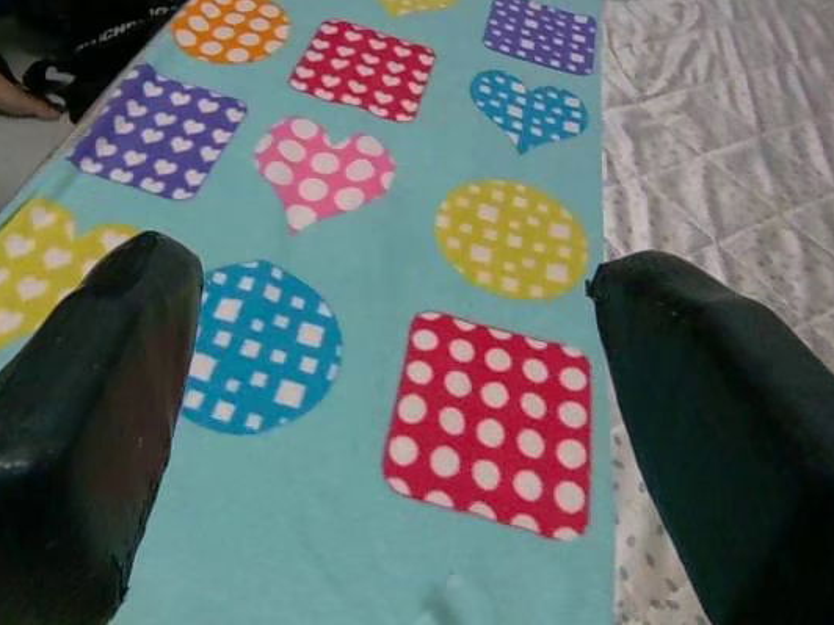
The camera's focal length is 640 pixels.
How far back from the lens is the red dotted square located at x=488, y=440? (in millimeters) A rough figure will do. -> It's 424 millimeters away.
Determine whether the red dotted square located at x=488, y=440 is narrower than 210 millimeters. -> yes
